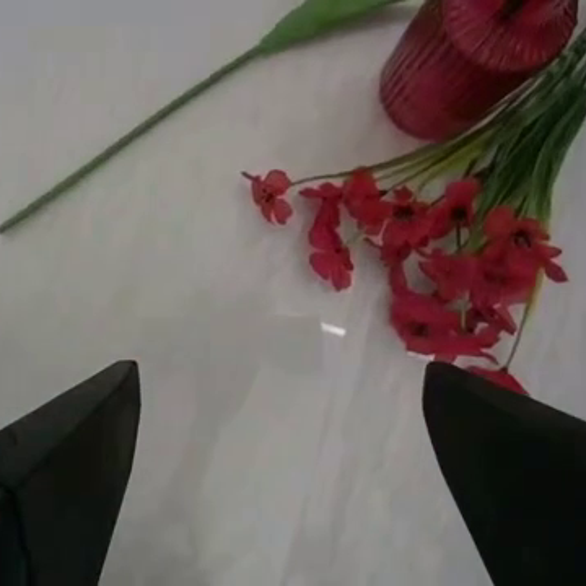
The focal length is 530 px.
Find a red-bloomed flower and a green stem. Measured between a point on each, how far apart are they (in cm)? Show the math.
Red-bloomed flower: at (271, 188), depth ≈ 27.4 cm
Green stem: at (248, 56), depth ≈ 29.6 cm
Offset across the image ≈ 8.0 cm
Depth offset = 29.6 - 27.4 = 2.2 cm
Total distance = √(offset across the image² + depth offset²) = √(8.0² + 2.2²) = 8.3 cm
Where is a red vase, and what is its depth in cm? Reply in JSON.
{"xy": [476, 43], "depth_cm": 21.4}
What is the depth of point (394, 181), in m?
0.295
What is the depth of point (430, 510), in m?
0.299
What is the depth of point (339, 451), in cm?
29.8
